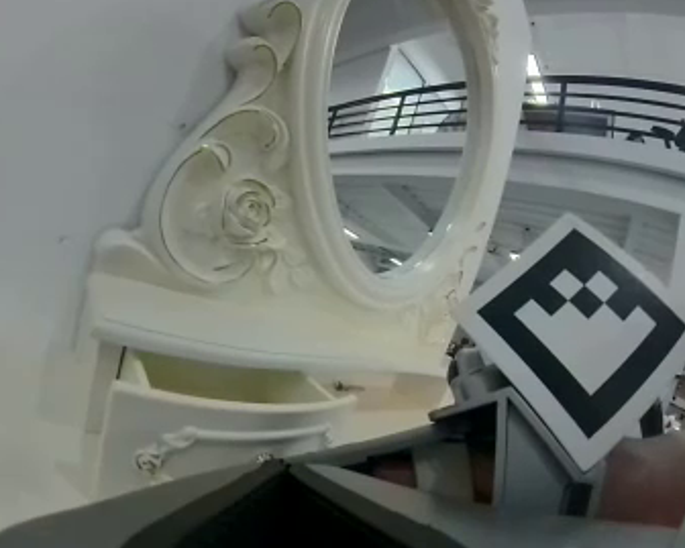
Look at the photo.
Which has more distance from the camera: the spot at <278, 206> or the spot at <121, 241>? Format: JSON -> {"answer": "spot at <278, 206>"}
Which one is more distant from the lens: the spot at <184, 253> or the spot at <382, 498>? Format: JSON -> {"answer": "spot at <184, 253>"}
The spot at <192, 245> is less than 400mm from camera, true? Format: JSON -> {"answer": true}
Need the closer of the spot at <510, 274> and the spot at <292, 300> to the camera. Format: JSON -> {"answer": "spot at <510, 274>"}
